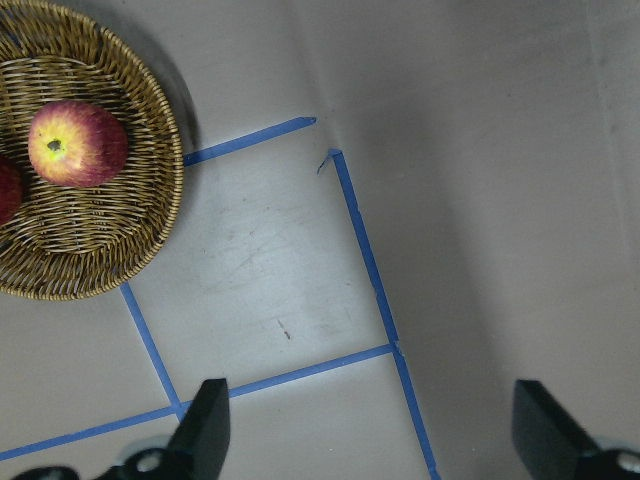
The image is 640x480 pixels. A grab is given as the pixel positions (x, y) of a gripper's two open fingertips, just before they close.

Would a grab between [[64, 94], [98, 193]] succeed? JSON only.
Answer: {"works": true}

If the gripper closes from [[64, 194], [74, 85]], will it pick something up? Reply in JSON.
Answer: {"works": true}

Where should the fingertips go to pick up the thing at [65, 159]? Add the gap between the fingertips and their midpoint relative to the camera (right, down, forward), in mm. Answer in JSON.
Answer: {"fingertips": [[73, 87], [90, 198]], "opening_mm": 90, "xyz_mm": [-197, -80, 380]}

